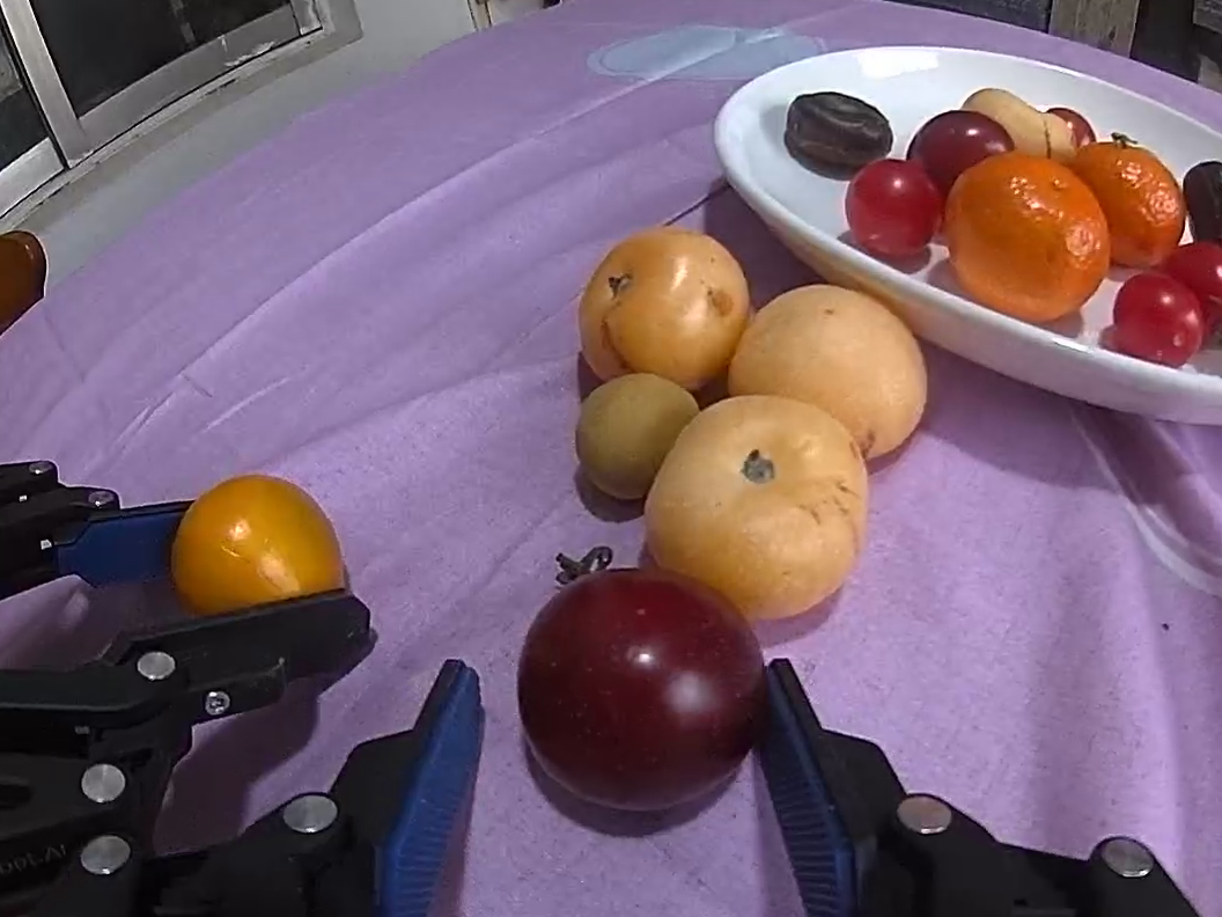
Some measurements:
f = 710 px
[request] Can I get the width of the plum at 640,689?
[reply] 0.040 metres.
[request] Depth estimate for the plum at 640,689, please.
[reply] 0.101 metres.
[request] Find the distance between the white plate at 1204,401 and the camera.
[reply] 0.115 metres.
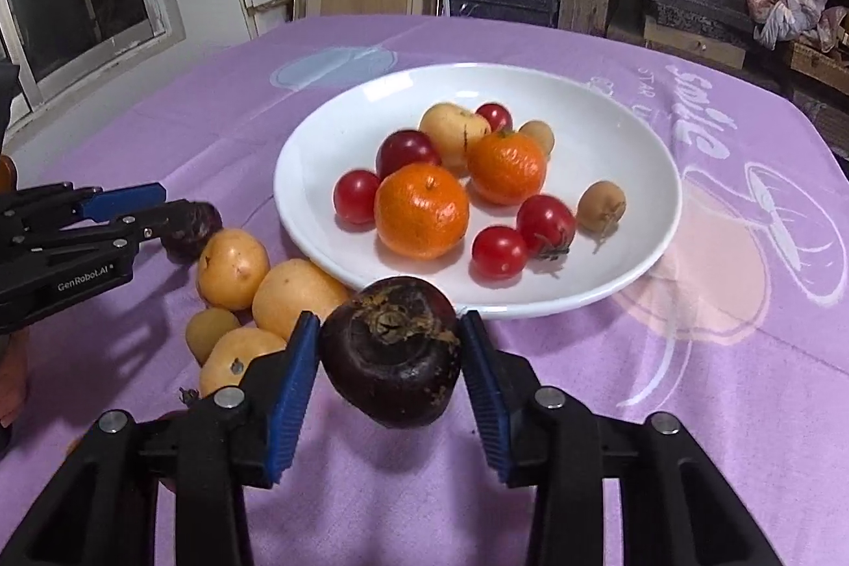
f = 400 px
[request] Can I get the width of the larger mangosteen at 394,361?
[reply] 0.041 metres.
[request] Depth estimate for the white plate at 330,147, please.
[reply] 0.287 metres.
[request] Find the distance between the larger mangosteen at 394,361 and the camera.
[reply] 0.105 metres.
